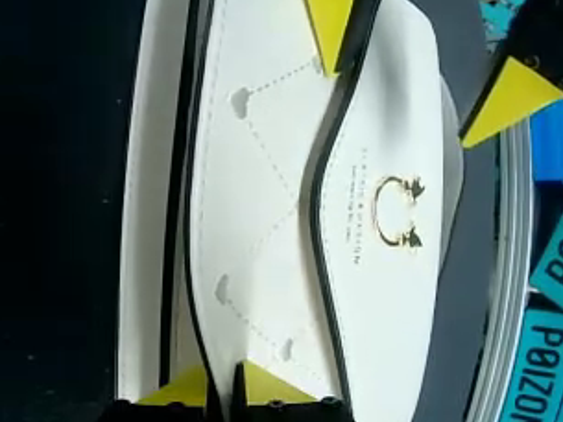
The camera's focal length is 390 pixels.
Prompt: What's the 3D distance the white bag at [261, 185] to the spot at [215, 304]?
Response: 35 mm.

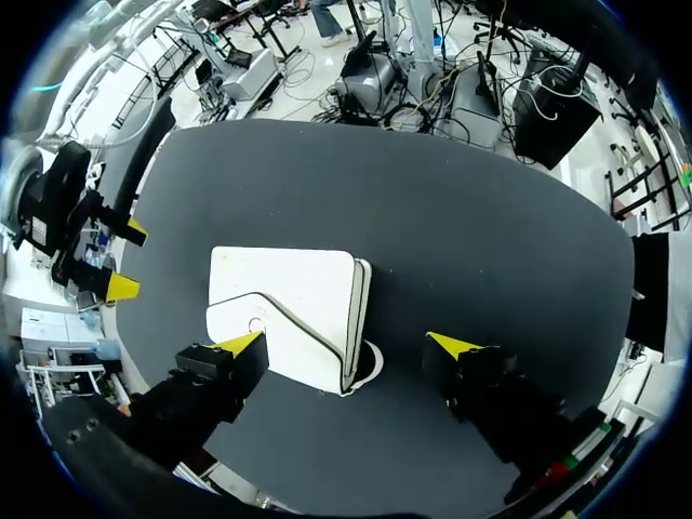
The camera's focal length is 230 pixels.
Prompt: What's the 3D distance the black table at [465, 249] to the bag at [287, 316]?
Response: 204 mm.

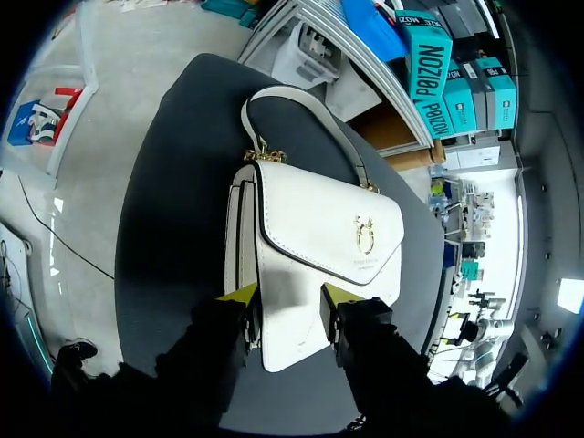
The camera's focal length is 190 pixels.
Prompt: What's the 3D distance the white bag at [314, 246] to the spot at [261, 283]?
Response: 39 mm.

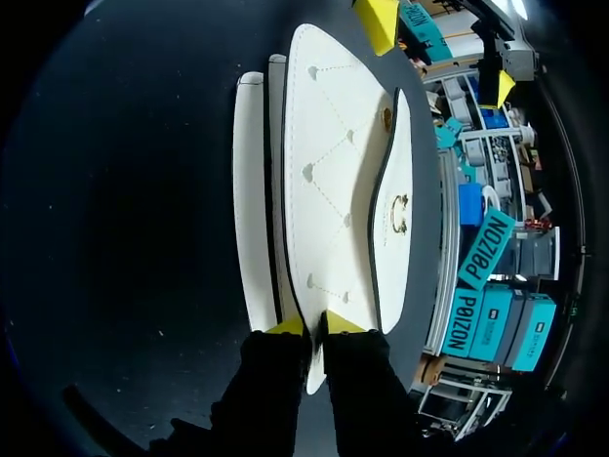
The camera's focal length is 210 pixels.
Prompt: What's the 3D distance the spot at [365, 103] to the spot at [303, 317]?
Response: 128 mm.

